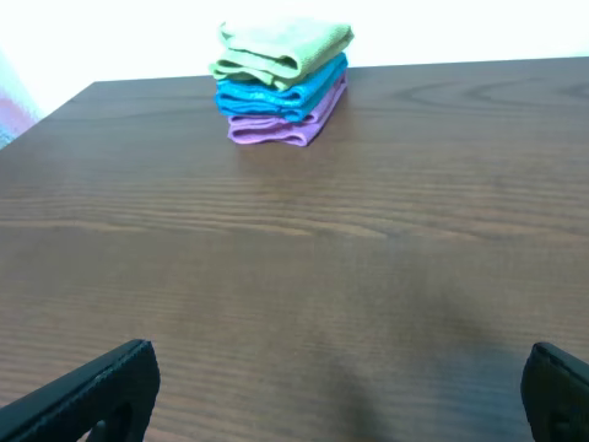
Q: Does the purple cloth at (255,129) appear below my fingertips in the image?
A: No.
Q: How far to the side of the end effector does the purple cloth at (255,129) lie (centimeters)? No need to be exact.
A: Close to 9 cm to the left.
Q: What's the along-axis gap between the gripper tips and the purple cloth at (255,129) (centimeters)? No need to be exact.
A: It's 38 cm.
